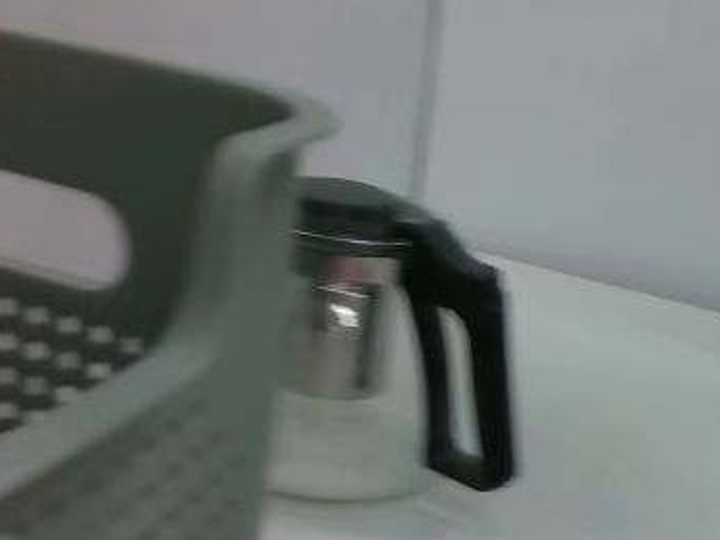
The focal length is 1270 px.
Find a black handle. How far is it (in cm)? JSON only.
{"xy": [440, 275], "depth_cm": 50.0}
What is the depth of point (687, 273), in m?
0.921
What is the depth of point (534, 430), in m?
0.650
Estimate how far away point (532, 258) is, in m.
0.951
